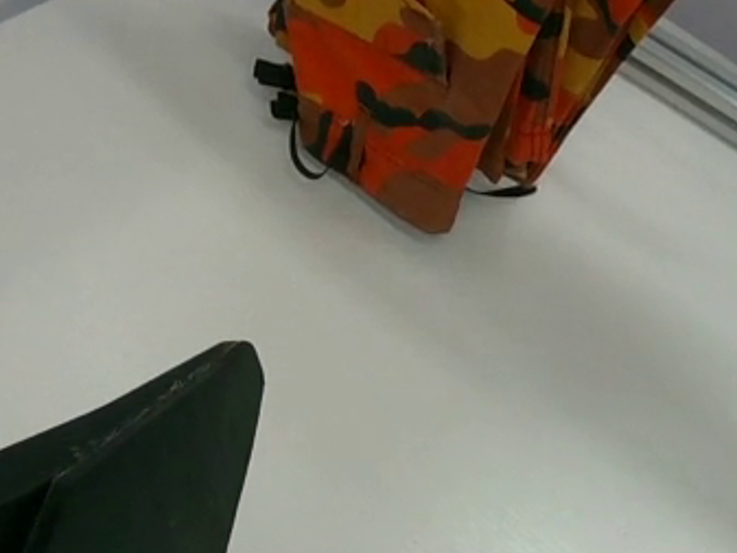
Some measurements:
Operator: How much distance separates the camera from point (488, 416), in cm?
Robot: I'd say 54.9 cm.
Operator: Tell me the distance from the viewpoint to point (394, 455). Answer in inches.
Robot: 20.8 in, roughly.
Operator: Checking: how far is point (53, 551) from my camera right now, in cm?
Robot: I'd say 9.0 cm.
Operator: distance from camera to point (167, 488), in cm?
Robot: Depth: 11.6 cm.
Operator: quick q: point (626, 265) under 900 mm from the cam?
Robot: yes
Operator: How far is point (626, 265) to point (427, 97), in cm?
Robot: roughly 21.3 cm
